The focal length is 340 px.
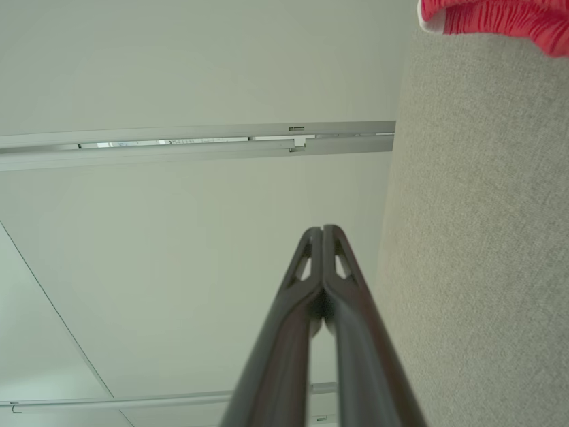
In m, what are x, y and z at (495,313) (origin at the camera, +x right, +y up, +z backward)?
(0.132, -0.063, -0.201)

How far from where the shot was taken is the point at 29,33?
25.76 inches

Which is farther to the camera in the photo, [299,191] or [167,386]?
[167,386]

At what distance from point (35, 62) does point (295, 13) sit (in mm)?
520

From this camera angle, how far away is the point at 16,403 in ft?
4.17

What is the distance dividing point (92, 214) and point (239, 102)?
1.514 feet

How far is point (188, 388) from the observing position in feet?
4.14

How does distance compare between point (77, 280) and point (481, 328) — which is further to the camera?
point (77, 280)

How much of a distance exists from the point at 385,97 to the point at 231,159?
36.4 cm

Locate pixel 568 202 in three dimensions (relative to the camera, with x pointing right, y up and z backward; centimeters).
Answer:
(13.0, 0.5, -14.2)

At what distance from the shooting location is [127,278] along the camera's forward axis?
0.96 m

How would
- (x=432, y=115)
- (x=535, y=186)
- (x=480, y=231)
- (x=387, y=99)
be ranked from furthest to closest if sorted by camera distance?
(x=387, y=99) > (x=432, y=115) > (x=480, y=231) > (x=535, y=186)

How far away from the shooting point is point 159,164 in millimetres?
790

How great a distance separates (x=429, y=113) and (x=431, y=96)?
0.58 inches

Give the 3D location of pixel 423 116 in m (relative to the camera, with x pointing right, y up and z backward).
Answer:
(0.128, 0.089, -0.300)

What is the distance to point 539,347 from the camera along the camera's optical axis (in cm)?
16.6

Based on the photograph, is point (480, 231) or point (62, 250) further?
point (62, 250)

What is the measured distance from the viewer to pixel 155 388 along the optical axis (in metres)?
1.25

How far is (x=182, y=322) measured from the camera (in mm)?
1058

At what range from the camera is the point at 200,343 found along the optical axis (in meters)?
1.12

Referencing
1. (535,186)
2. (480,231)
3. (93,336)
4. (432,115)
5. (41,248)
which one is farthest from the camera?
(93,336)

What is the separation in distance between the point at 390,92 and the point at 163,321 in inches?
35.63

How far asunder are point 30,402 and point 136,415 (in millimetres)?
374
